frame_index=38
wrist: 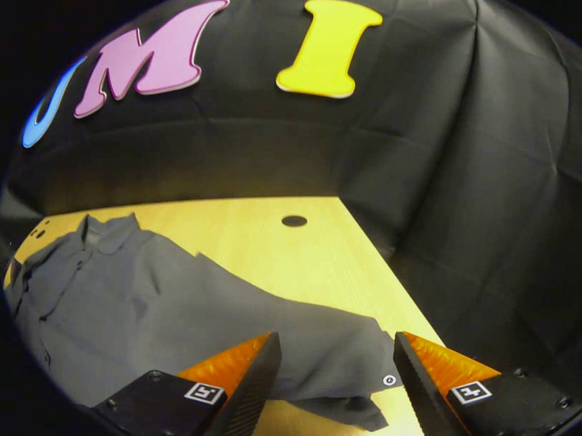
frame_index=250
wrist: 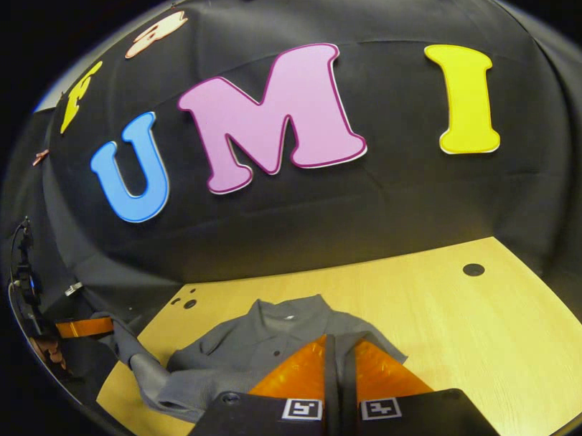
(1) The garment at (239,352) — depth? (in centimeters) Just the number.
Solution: 40.7
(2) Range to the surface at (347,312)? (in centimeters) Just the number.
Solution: 43.3
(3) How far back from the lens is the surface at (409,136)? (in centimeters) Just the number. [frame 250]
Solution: 38.2
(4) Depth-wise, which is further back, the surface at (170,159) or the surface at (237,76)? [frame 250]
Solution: surface at (170,159)
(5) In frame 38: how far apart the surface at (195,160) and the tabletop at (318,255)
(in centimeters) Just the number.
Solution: 36.8
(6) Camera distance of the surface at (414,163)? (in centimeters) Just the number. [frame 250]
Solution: 41.0
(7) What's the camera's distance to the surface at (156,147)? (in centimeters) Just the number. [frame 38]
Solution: 44.1
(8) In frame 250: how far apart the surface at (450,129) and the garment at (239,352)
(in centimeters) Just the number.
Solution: 68.0
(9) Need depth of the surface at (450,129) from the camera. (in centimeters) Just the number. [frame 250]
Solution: 34.8
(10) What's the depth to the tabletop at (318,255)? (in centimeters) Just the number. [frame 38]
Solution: 35.8
